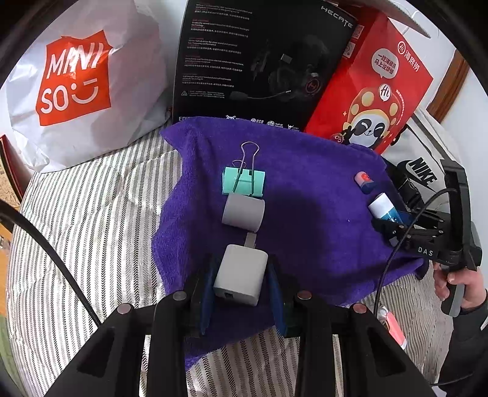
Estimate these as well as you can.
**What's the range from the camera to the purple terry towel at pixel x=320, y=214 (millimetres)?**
205

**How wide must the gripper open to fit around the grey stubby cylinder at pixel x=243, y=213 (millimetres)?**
32

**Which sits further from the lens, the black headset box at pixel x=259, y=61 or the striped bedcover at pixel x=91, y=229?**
black headset box

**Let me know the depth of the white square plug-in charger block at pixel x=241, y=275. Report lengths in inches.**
3.9

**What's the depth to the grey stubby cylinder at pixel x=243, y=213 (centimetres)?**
15.1

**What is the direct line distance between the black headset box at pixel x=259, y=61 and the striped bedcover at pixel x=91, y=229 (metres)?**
0.260

